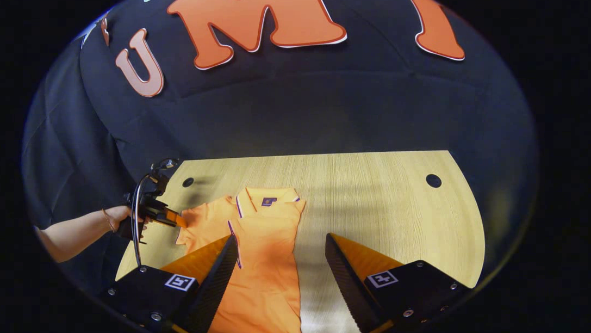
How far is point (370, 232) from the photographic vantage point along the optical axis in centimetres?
34.6

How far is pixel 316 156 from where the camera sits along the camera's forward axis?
588mm

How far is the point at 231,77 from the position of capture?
370mm

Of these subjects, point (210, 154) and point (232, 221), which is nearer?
point (232, 221)

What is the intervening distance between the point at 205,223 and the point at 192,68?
19.66 inches

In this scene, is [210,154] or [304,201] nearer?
[304,201]

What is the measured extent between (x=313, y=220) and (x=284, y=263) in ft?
0.449

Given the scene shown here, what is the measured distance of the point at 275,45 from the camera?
0.945ft

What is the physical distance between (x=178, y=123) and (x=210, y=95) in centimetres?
21.8

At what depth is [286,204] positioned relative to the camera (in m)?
0.443

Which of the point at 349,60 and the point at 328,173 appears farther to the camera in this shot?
the point at 328,173

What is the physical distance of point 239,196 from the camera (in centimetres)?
49.2

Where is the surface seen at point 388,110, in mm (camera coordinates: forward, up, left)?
(390, 164, -247)

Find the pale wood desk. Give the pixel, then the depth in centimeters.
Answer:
(390, 211), 37.6 centimeters

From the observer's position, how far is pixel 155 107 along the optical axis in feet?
1.480

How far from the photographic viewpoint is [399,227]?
33.6 cm

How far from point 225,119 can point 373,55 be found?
464 mm

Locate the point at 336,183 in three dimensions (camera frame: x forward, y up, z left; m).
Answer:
(0.483, -0.053, -0.116)
